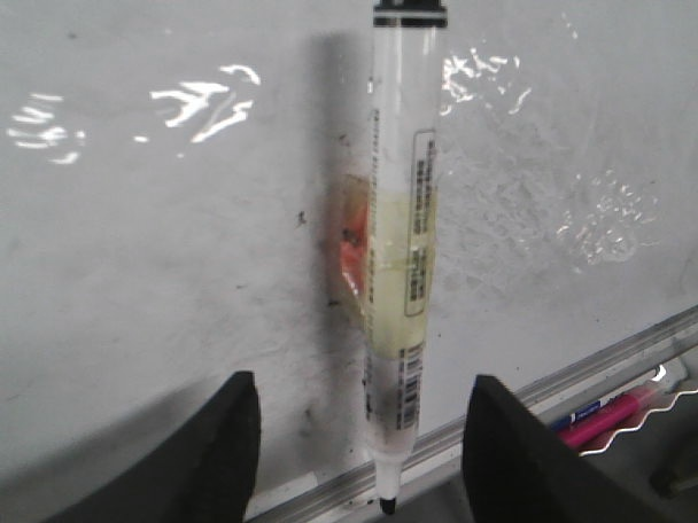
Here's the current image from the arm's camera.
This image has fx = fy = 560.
| distance from fingertips to the marker at column 409, row 25 | 77 millimetres |
